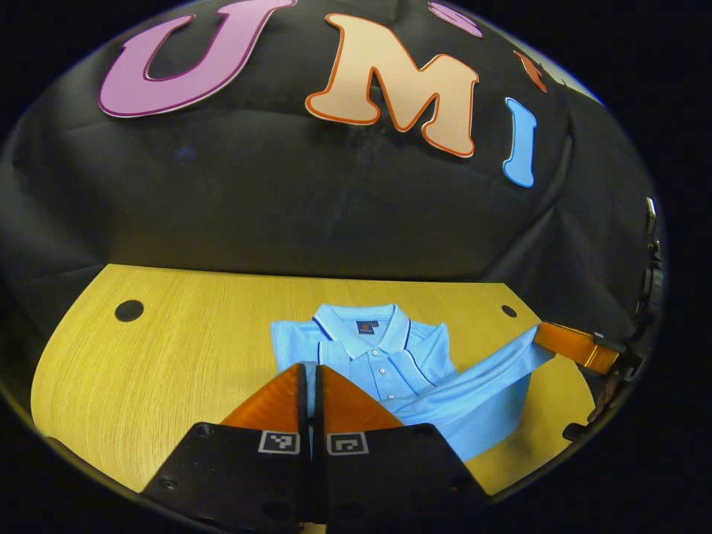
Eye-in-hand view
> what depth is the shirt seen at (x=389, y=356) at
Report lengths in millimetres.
302 mm
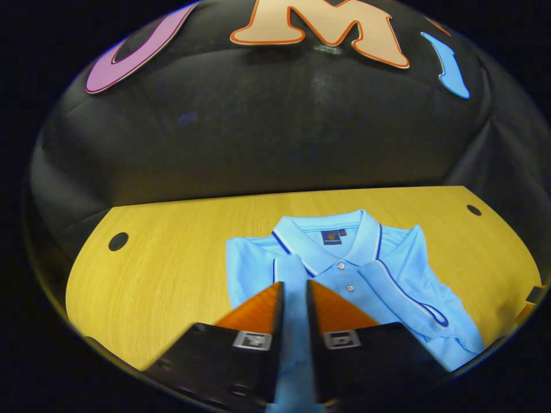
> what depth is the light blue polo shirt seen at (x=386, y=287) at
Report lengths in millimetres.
149 mm
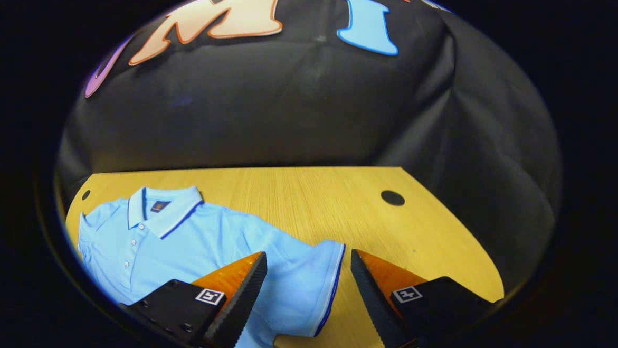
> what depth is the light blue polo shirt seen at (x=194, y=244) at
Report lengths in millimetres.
156 mm
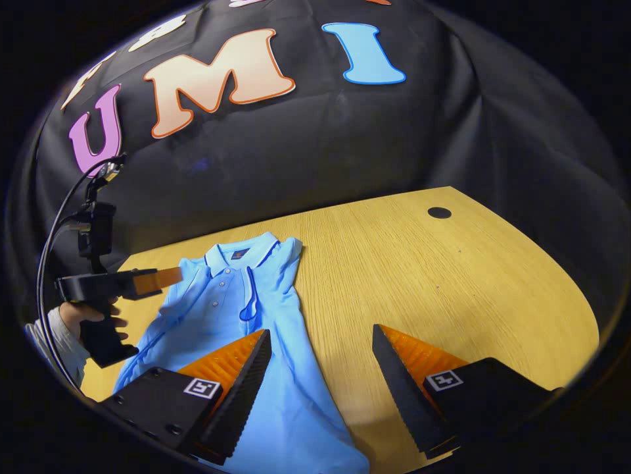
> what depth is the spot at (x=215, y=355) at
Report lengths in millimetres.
94 mm
